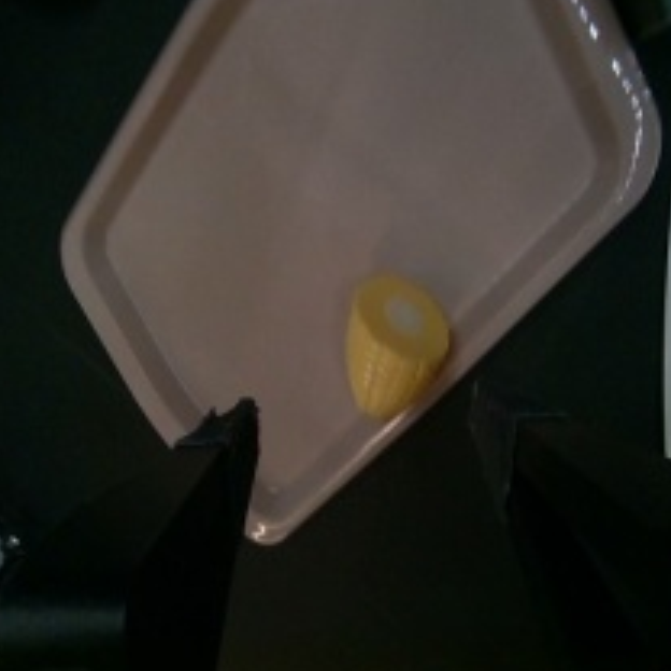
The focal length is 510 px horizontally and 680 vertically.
As for the spot at 37,327 and the spot at 391,1, the farther away is the spot at 37,327.
As for the spot at 353,201 and the spot at 20,162, the farther away is the spot at 20,162.
As for the spot at 530,275 and the spot at 133,491, the farther away is the spot at 530,275.
Going straight from the spot at 20,162 to the pink tray near 233,188 covers 108 millimetres.
From where the picture was taken, the pink tray near 233,188 is about 204 millimetres away.
